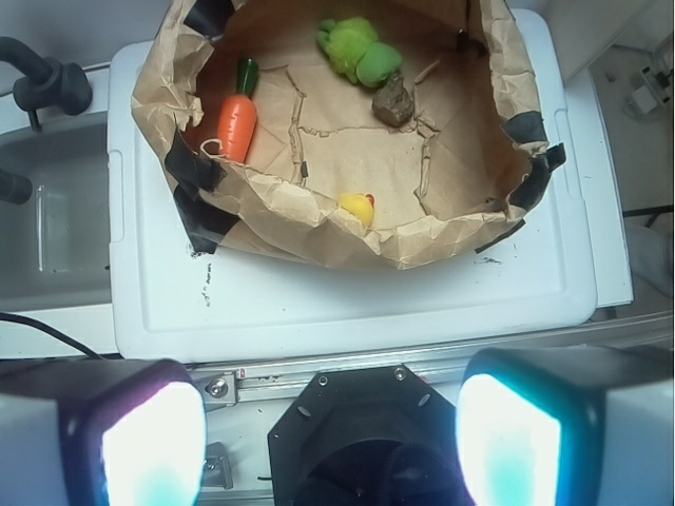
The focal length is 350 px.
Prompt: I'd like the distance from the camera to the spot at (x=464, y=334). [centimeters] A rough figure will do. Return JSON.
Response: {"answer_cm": 29}

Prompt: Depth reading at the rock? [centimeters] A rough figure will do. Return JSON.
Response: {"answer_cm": 28}

